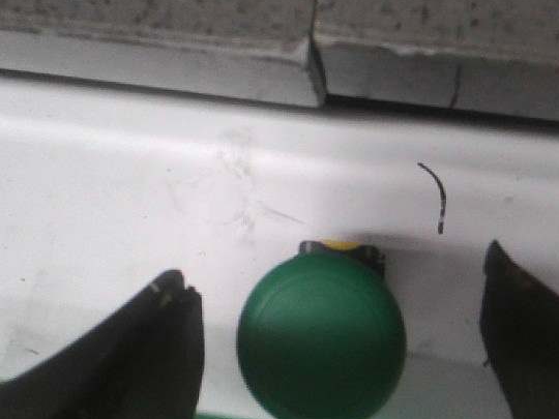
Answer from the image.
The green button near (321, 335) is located 0.009 m from the end effector's fingertips.
